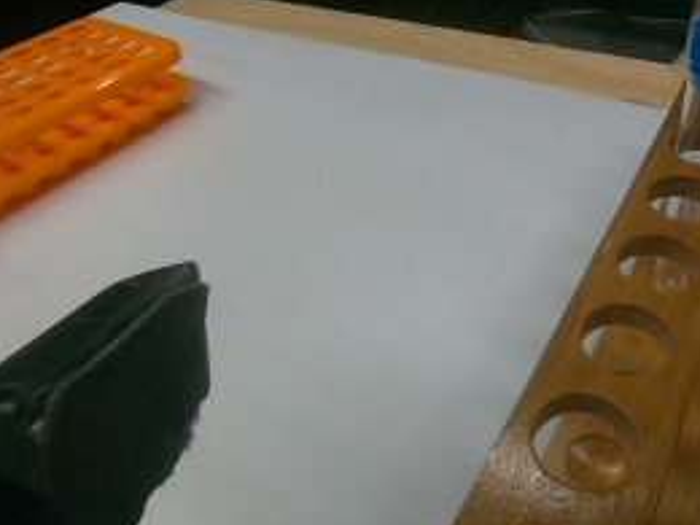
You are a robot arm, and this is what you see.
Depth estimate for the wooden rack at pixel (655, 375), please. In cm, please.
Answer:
~12.8cm
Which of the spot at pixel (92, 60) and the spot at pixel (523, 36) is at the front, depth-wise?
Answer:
the spot at pixel (92, 60)
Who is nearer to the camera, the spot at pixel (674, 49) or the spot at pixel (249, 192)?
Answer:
the spot at pixel (249, 192)
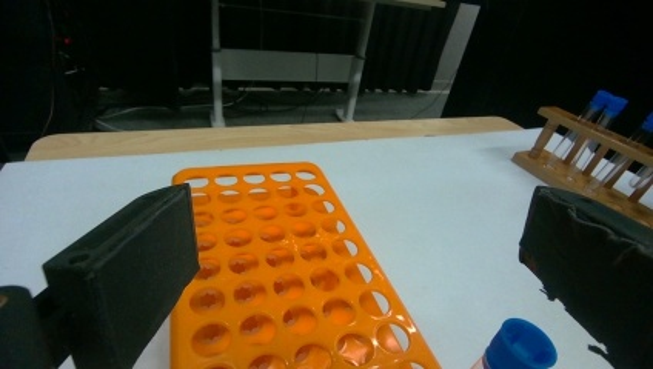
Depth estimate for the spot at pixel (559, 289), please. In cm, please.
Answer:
~7.6cm
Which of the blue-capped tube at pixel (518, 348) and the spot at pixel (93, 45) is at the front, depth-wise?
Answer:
the blue-capped tube at pixel (518, 348)
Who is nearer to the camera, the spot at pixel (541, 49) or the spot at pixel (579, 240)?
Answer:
the spot at pixel (579, 240)
